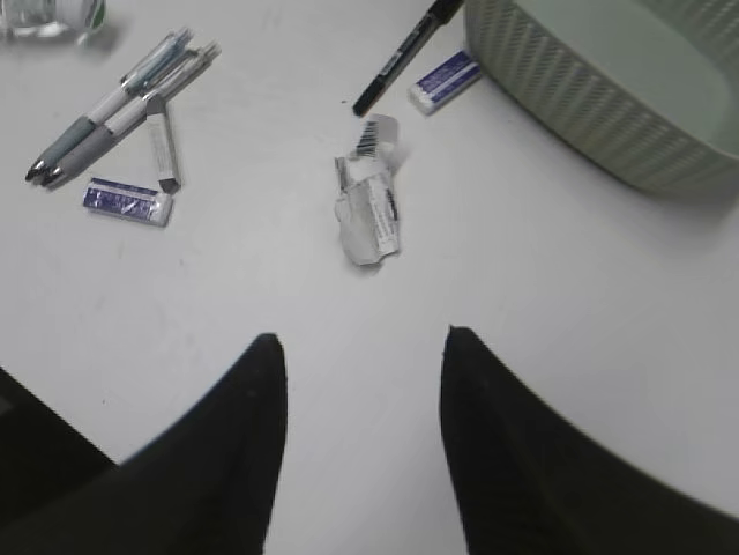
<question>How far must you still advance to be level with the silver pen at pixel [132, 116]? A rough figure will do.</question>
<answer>Roughly 28 cm.</answer>
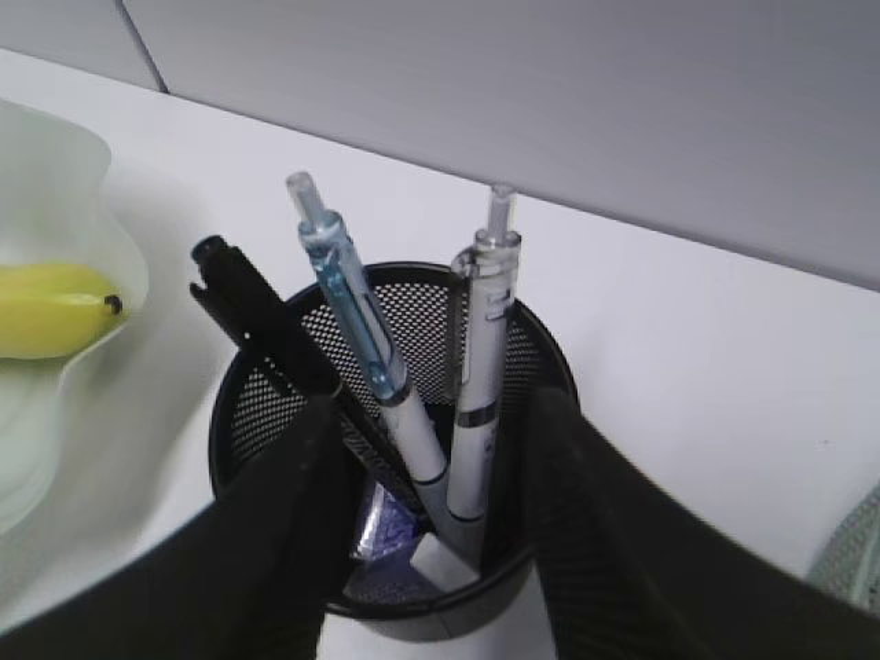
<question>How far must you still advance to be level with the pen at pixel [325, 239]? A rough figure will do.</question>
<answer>Roughly 3 cm.</answer>
